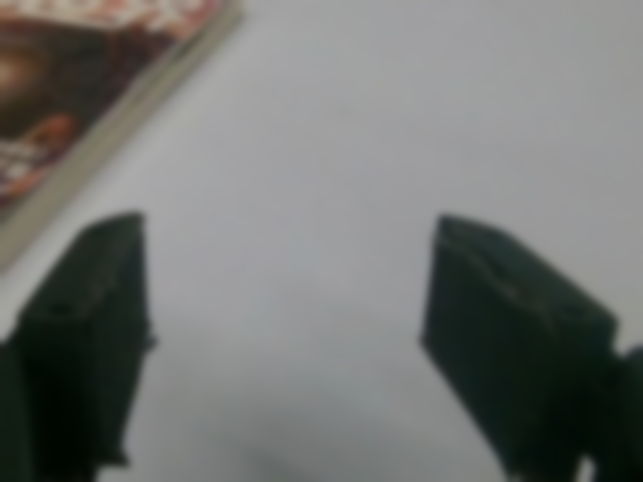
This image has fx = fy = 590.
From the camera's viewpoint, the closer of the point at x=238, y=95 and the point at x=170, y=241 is the point at x=170, y=241.
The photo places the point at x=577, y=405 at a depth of 3.1 in.
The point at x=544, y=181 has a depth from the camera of 8.4 in.
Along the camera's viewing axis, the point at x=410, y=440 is 5.5 in out.
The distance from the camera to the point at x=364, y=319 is 6.4 in.
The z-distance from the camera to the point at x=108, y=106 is 7.4 in.
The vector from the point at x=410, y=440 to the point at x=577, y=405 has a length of 2.7 in.
